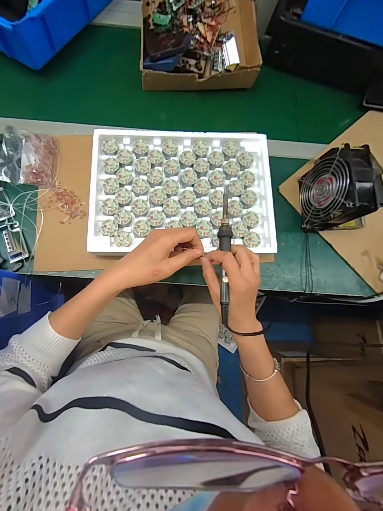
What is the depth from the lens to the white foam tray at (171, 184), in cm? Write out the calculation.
Edge pixels: (89, 193), (272, 194)
Real span across the view: about 36.9 cm
Apparent span = sqrt((272 - 89)^2 + (194 - 193)^2) = 183 px
Focal length: about 220 px
Depth = focal length * real span / apparent span = 220 * 36.9 / 183 = 44.4 cm
